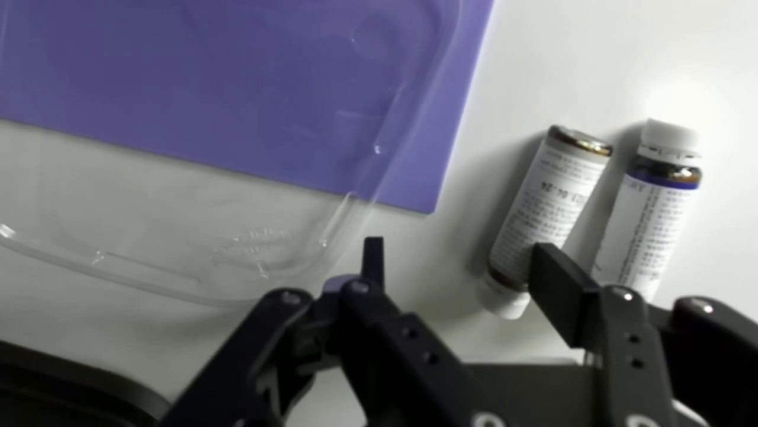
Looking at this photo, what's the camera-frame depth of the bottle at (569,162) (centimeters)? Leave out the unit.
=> 15.6
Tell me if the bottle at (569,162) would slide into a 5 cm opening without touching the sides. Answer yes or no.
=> Yes
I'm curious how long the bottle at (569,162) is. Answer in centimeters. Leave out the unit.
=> 7.8
